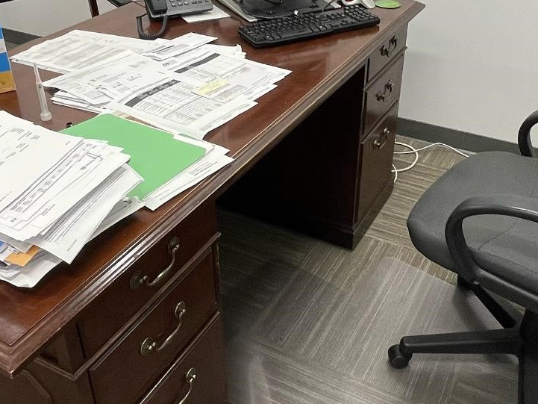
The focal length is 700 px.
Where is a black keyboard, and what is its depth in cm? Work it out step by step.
Position in the image: (305, 25)
Edges: (239, 36), (375, 15)
Apparent size = sqrt((375 - 239)^2 + (36 - 15)^2) = 138 px
Physical size ≈ 40.8 cm
Distance = focal length * physical size / apparent size = 700 * 40.8 / 138 = 207.0 cm
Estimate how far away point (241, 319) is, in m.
2.27
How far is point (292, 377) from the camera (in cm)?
207.6
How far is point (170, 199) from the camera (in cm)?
133.4
